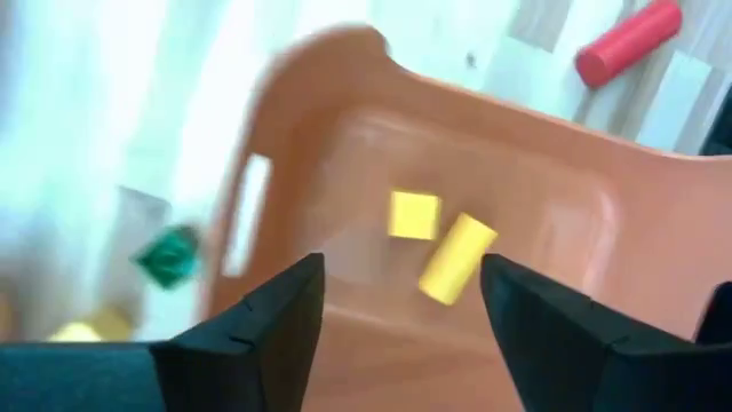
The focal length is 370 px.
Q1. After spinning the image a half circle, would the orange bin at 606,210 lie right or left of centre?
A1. left

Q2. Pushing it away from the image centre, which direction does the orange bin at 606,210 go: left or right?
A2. right

